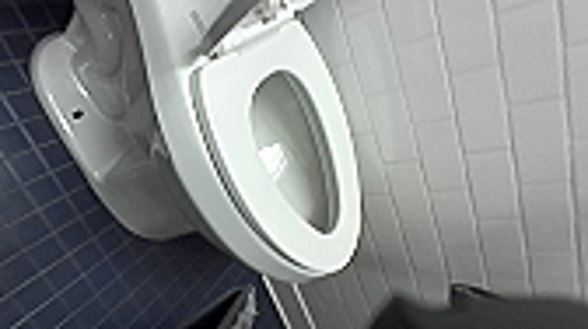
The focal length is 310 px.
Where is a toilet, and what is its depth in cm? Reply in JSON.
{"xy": [183, 85], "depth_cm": 37.1}
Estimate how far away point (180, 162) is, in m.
0.384
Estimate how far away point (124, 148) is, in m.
0.697
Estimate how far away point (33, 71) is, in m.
0.592
